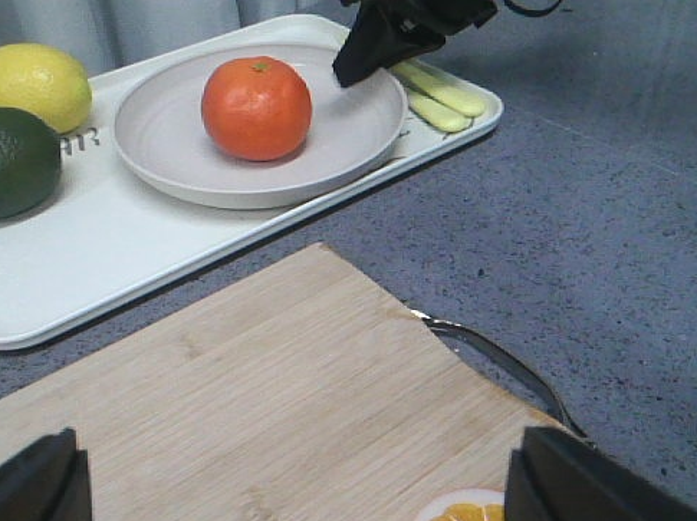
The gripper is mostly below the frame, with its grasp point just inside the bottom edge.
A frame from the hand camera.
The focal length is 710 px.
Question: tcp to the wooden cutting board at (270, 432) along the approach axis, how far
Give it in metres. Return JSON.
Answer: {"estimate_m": 0.161}

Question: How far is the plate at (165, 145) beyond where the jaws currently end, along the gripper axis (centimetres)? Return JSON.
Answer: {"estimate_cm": 41.4}

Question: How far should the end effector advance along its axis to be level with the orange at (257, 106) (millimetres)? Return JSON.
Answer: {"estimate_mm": 351}

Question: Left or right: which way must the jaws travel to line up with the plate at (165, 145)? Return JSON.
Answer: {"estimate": "left"}

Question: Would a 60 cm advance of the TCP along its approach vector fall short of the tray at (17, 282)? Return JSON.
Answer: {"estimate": false}

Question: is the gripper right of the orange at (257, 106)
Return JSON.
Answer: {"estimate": true}

